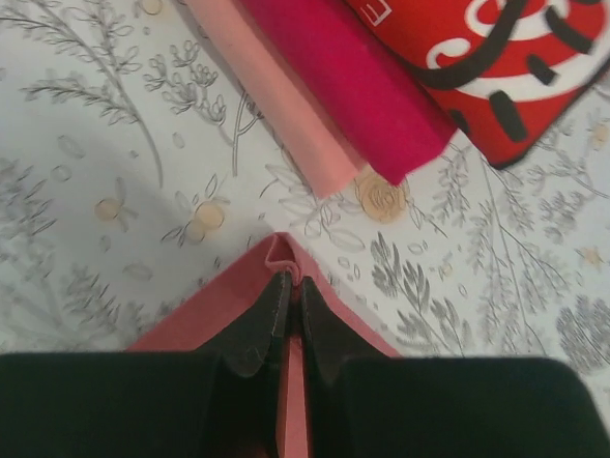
The spot at pixel [220, 118] — depth (cm)? Roughly is fine. Leave out the unit.

18

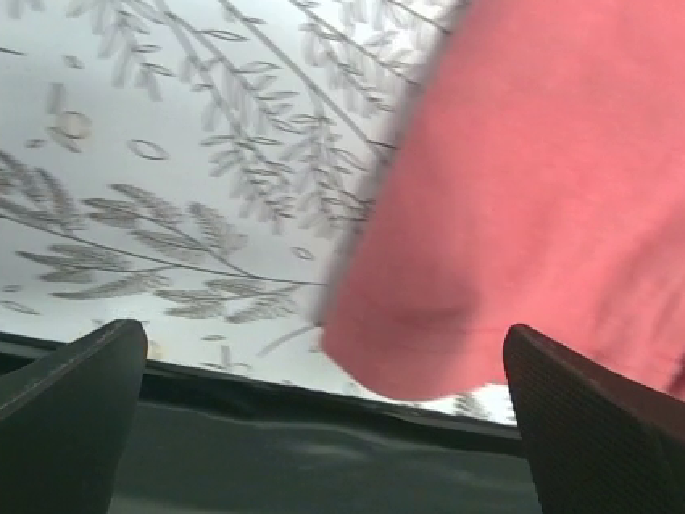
The spot at pixel [265, 316] — depth (cm)? Roughly is fine. Leave out the unit.

18

